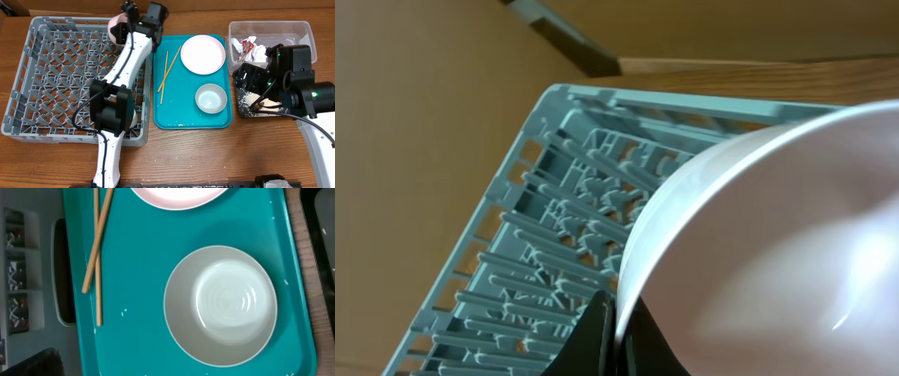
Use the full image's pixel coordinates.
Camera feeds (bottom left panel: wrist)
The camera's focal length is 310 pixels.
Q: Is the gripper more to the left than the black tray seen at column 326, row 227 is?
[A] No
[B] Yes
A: B
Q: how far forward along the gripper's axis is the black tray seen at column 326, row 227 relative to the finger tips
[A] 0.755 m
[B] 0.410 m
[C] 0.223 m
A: C
